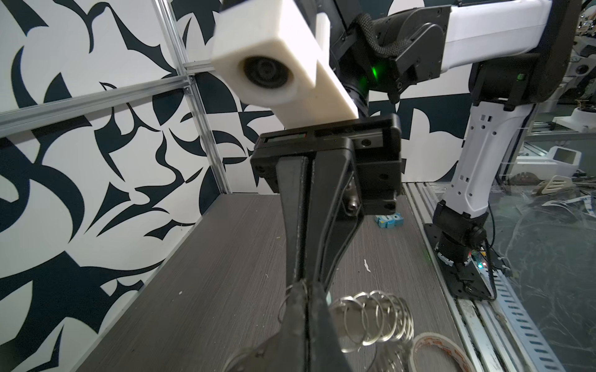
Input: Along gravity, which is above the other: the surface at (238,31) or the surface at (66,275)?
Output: It's the surface at (238,31).
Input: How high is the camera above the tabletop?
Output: The camera is at 0.440 metres.
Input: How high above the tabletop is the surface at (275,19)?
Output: Its height is 0.449 metres.
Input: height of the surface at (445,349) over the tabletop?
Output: Its height is 0.000 metres.
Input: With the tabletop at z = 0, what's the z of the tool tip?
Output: I'd estimate 0.350 metres.
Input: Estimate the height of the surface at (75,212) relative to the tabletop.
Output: Its height is 0.224 metres.
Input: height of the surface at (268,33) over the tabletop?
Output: Its height is 0.446 metres.
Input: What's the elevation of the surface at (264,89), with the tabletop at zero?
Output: It's 0.429 metres up.
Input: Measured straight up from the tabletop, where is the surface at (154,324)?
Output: It's 0.000 metres up.
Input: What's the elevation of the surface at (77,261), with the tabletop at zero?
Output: It's 0.141 metres up.
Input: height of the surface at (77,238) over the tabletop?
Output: It's 0.179 metres up.
